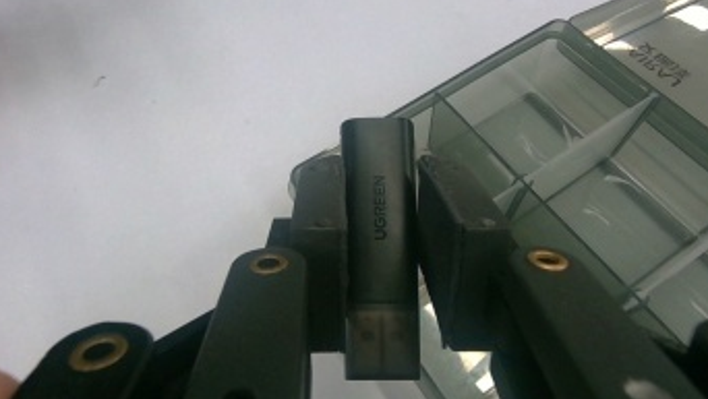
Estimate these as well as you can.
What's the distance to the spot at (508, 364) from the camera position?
2.9 inches.
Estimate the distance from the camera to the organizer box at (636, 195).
7.4 inches.
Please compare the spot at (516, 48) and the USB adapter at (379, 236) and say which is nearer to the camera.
The USB adapter at (379, 236).
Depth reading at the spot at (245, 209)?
7.8 inches.
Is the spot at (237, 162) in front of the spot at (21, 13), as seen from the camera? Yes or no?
Yes.
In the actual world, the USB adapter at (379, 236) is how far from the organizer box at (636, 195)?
5.6 inches.
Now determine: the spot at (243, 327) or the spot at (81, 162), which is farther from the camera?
The spot at (81, 162).
